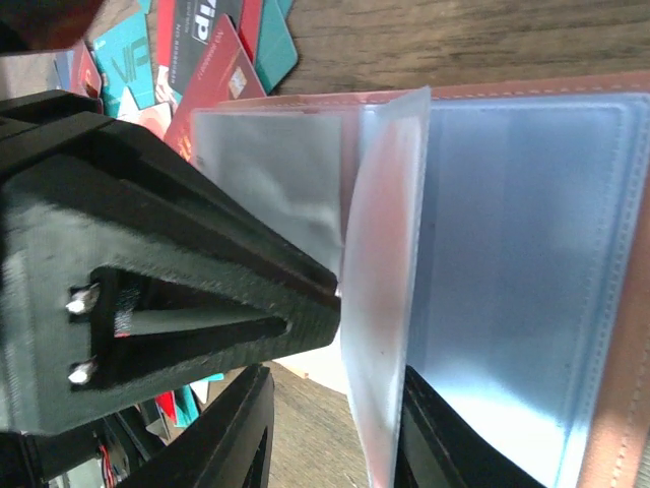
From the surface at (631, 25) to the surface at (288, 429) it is 189 mm.
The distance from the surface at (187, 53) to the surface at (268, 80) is 60 mm.
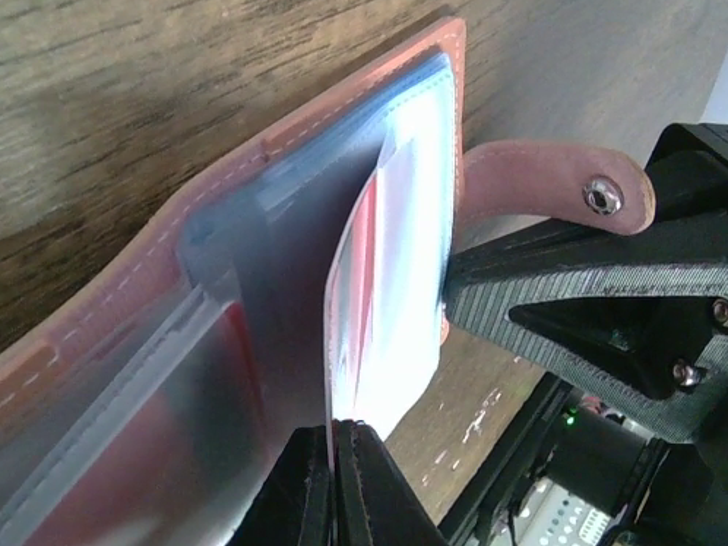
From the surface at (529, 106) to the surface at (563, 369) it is 78 mm.
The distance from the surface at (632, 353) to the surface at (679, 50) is 233 mm.
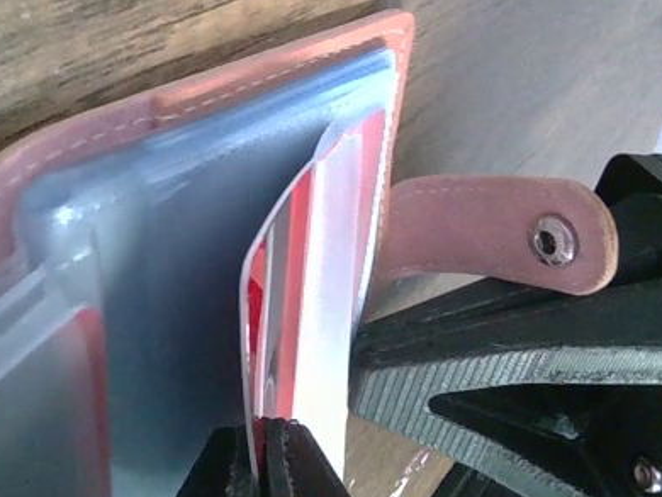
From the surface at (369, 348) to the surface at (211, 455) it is 59 mm.
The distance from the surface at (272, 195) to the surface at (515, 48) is 107 mm.
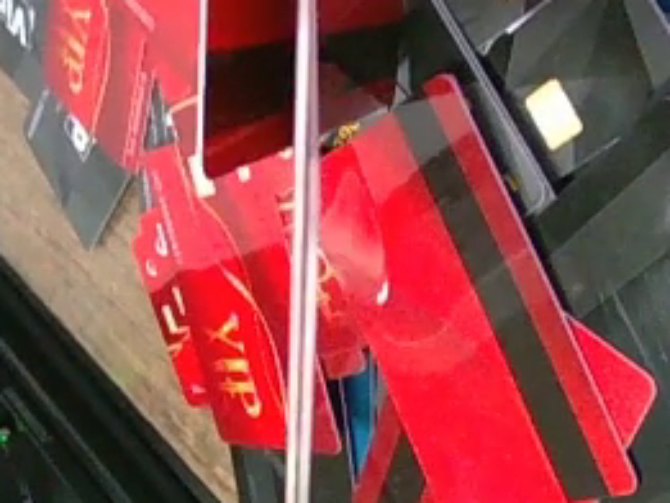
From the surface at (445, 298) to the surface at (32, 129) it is 196 mm.
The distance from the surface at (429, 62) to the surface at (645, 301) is 62 mm.
